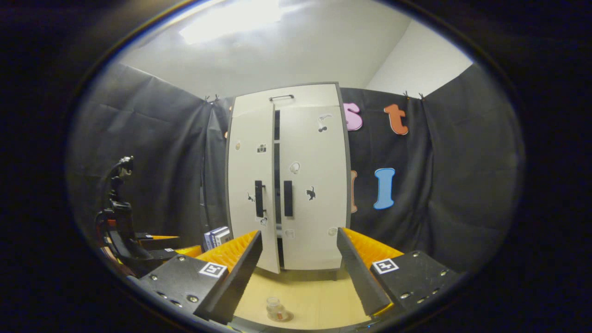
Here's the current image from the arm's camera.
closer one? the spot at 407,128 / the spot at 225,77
The spot at 407,128.

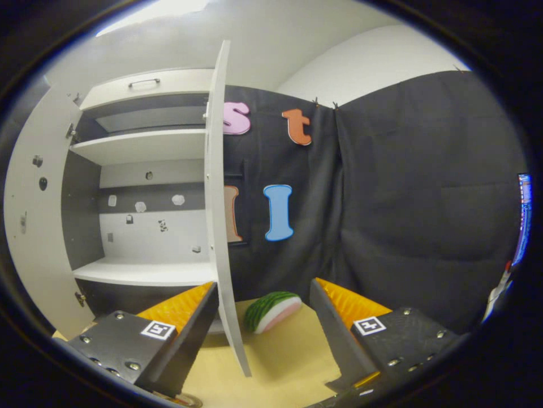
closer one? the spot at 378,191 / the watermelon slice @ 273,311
The watermelon slice @ 273,311.

